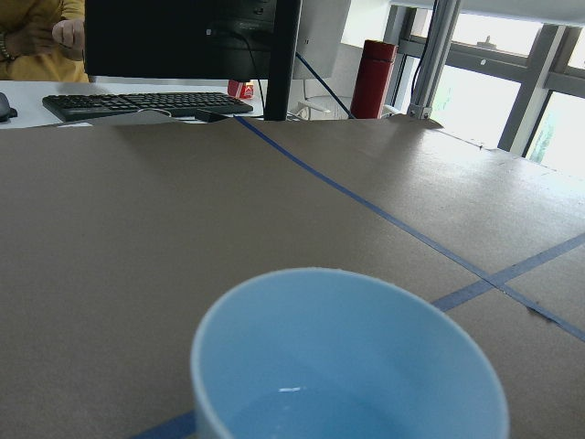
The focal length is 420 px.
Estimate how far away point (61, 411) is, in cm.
17.2
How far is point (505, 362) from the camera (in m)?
0.24
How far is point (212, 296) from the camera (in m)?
0.25
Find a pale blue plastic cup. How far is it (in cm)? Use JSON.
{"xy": [305, 352], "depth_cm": 14.8}
